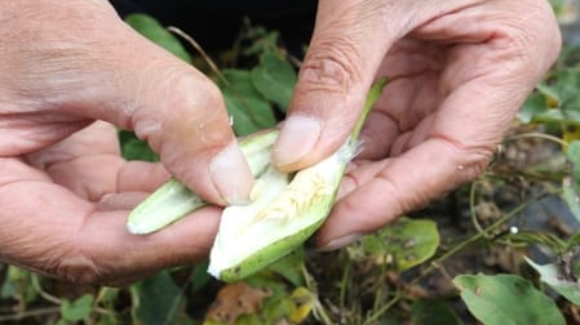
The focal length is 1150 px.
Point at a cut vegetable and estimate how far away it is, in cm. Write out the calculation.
Position in the image: (268, 206)
Opposite edges: (133, 232), (384, 83)
Size in pixels = √((384 − 133)² + (232 − 83)²) = 292 px
Physical size ≈ 9.1 cm
Depth = focal length × physical size ÷ size in pixels = 1150 × 9.1 ÷ 292 = 35.8 cm
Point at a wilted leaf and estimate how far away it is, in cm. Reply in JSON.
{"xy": [260, 319], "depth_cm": 41.0}
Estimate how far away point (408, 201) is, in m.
0.38
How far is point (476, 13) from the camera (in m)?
0.40
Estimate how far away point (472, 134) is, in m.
0.39
